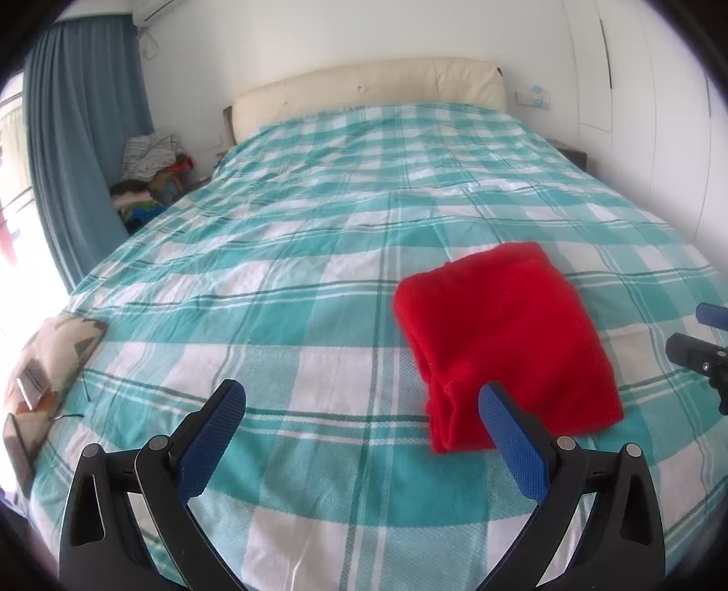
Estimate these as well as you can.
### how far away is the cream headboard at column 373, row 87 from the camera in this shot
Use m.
It's 1.176 metres away.

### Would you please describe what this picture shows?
A gripper is held over a bed with a teal-and-white checked cover, on which a folded red cloth item is lying, in a bedroom with a cream headboard and blue-grey curtains.

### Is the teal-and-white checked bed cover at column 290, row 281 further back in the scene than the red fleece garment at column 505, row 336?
Yes.

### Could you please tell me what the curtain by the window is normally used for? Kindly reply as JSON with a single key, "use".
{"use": "blocking light and giving privacy"}

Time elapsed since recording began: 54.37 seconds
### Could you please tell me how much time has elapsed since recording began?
54.37 seconds have elapsed since recording began.

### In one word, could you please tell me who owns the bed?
Unknown

